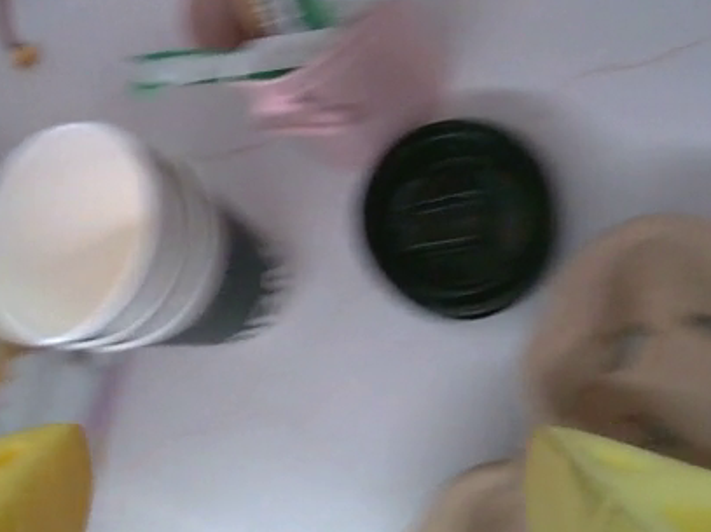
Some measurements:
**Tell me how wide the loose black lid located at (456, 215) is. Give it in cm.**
approximately 9.0 cm

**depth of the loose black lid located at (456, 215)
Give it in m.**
approximately 0.322 m

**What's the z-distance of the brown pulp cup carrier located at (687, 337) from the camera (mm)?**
approximately 273 mm

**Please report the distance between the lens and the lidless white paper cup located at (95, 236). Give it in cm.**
approximately 27.9 cm

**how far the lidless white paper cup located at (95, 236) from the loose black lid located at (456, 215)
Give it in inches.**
approximately 6.4 in

